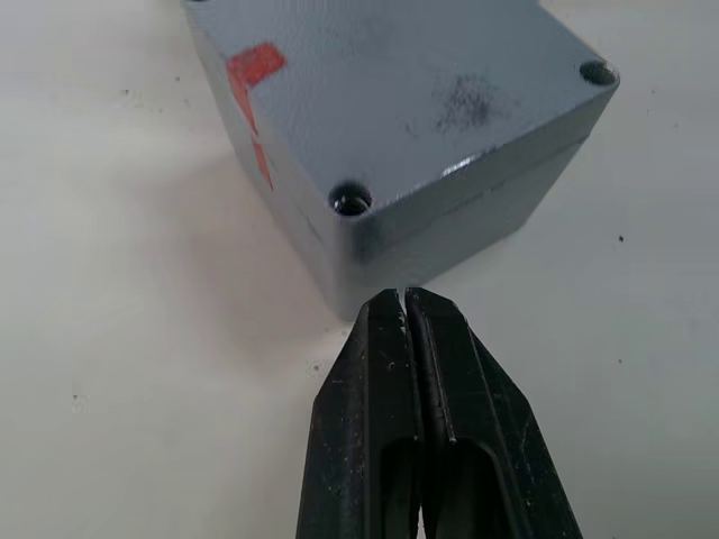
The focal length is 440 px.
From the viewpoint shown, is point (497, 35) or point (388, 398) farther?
point (497, 35)

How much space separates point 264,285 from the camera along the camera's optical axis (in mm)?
134

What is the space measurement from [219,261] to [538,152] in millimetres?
95

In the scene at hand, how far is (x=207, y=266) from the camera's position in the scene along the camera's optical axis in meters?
0.136

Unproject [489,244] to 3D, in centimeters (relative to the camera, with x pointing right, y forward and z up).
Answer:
(4.0, 13.8, 0.7)

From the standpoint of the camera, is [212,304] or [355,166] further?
[212,304]

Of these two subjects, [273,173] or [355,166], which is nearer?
[355,166]

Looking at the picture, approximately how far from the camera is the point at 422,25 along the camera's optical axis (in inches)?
4.15

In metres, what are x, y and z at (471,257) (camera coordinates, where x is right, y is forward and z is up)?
(0.035, 0.139, 0.003)

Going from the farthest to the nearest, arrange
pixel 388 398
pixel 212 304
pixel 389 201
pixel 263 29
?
pixel 212 304, pixel 263 29, pixel 389 201, pixel 388 398

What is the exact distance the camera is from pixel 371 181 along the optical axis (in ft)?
0.283

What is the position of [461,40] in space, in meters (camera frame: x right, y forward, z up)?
(0.024, 0.103, 0.053)

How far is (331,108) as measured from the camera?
9.4 centimetres

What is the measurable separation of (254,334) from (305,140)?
0.061m

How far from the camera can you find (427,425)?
0.063 meters

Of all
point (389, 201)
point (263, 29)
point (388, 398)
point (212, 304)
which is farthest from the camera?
point (212, 304)

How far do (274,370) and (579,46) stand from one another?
112 mm

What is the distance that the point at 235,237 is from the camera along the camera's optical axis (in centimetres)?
14.0

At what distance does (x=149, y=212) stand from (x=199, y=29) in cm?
6.3

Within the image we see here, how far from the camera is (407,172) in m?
0.087

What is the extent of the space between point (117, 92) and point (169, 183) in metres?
0.055

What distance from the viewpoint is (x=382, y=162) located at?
8.8 cm

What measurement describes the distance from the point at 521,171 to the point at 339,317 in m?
0.062
